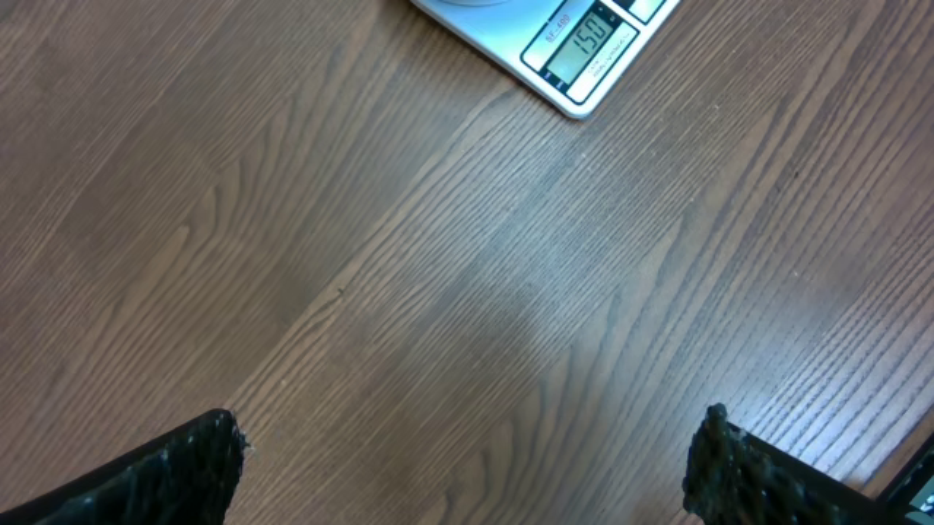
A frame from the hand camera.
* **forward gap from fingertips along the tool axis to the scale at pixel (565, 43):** 292 millimeters
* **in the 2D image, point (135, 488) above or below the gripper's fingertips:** Below
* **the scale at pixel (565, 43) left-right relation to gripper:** Right
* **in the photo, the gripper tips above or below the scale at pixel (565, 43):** Below
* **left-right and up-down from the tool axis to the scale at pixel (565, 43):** Right by 68 millimeters and up by 66 millimeters
